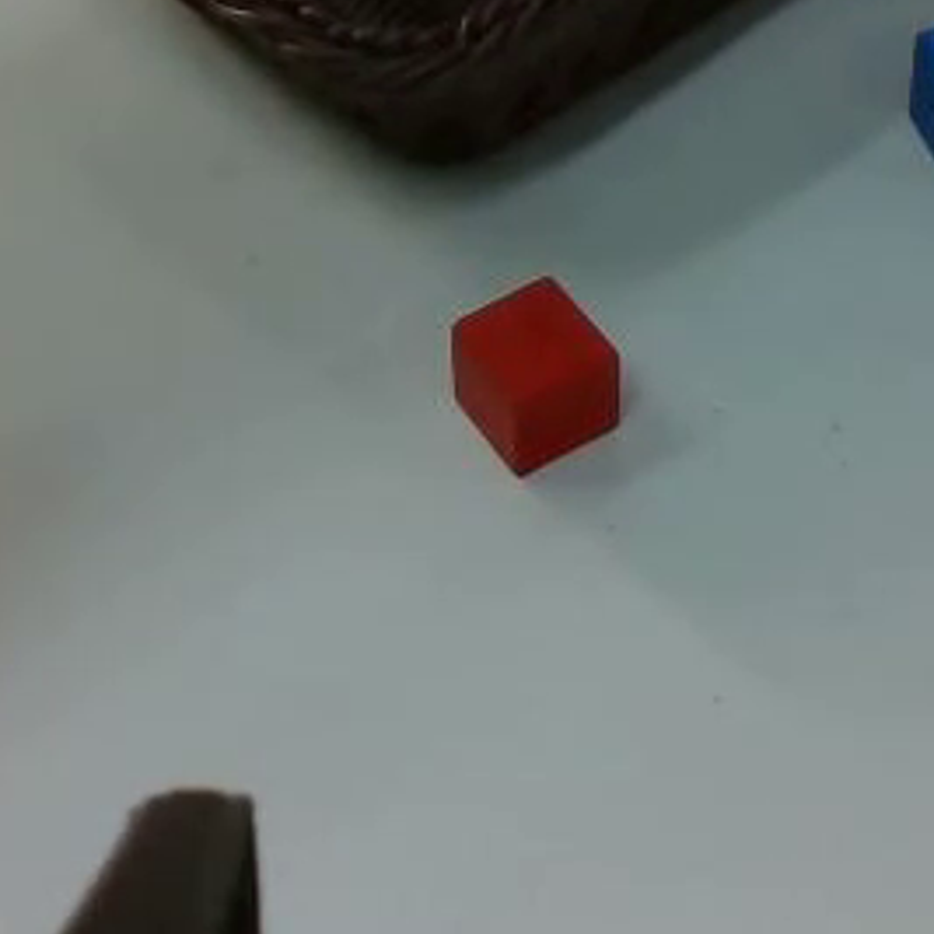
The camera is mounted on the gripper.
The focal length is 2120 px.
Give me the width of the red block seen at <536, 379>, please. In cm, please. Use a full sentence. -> The true width of the red block seen at <536, 379> is 3.8 cm.
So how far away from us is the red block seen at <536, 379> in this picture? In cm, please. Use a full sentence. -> The red block seen at <536, 379> is at a depth of 48.3 cm.
